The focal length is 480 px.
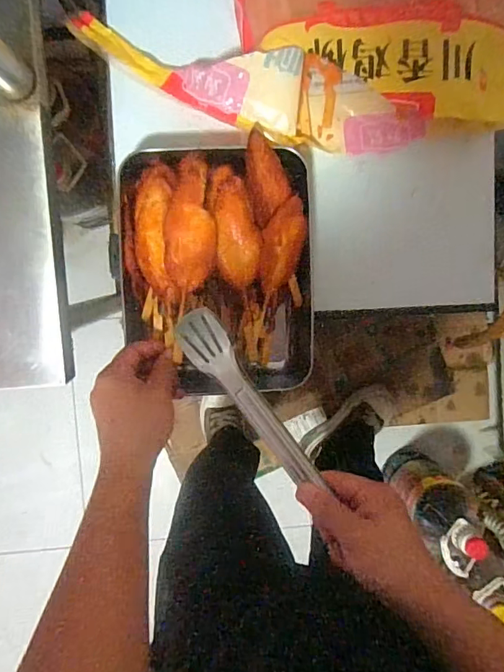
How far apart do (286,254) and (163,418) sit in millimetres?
202

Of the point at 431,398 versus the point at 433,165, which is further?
the point at 431,398

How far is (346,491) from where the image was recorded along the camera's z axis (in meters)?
0.423

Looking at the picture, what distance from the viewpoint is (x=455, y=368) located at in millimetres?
1297

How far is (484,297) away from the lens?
573 millimetres

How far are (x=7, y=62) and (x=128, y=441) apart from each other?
0.337m

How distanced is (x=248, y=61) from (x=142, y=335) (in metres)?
0.297

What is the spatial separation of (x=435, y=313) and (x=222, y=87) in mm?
949

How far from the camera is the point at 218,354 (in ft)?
1.480

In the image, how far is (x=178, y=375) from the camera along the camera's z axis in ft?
1.577

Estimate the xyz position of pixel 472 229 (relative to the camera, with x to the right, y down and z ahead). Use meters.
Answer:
(0.253, -0.124, 0.558)

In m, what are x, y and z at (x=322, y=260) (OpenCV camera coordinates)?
(0.081, -0.089, 0.559)

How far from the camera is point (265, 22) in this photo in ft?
1.619

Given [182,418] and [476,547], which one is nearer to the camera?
[476,547]

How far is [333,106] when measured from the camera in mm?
531

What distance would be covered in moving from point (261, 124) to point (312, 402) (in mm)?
896

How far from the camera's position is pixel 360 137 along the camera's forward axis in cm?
53.6

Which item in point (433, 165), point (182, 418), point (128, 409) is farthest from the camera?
point (182, 418)

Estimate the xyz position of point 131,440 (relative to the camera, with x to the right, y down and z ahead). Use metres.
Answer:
(-0.102, 0.088, 0.411)

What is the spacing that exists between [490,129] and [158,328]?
0.421 m

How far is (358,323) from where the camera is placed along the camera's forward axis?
1.258 metres

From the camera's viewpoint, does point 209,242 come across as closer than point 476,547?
Yes

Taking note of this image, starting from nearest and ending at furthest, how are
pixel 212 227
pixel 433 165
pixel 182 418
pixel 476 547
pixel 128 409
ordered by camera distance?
pixel 128 409, pixel 212 227, pixel 433 165, pixel 476 547, pixel 182 418
